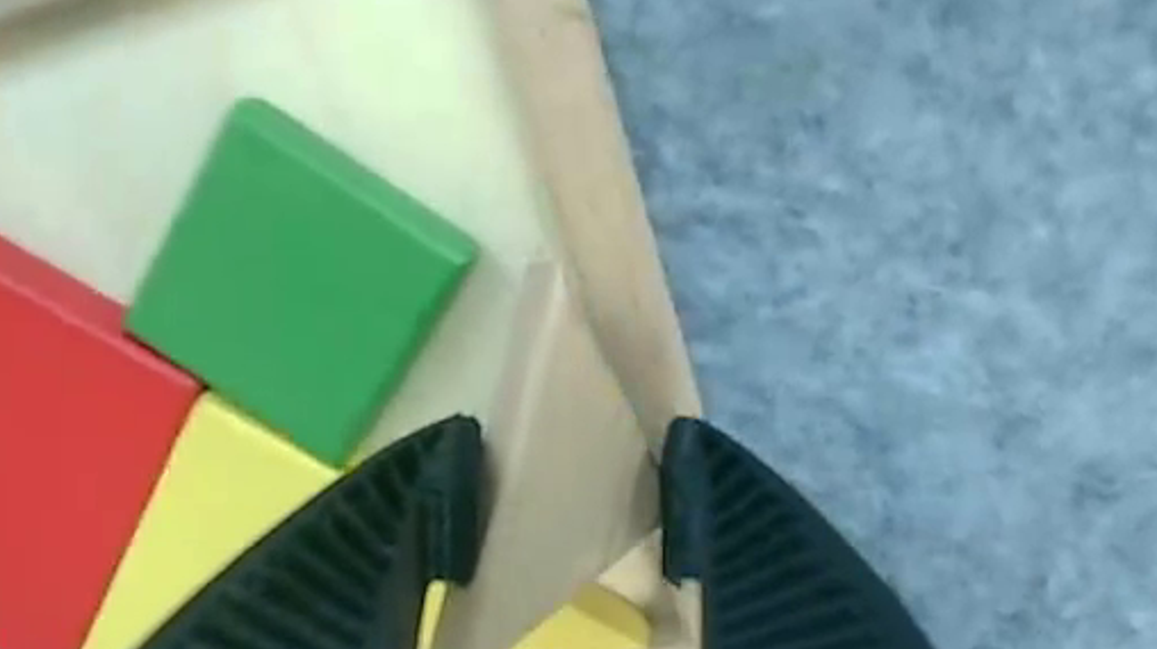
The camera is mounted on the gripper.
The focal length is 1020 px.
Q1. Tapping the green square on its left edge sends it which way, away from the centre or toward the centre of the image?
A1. toward the centre

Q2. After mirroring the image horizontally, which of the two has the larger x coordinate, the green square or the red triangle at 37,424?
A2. the red triangle

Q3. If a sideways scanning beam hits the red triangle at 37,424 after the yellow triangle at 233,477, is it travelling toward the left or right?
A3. left

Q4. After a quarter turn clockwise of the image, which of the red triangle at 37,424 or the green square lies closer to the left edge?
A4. the red triangle

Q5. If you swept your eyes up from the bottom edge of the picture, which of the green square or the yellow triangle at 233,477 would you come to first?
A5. the yellow triangle

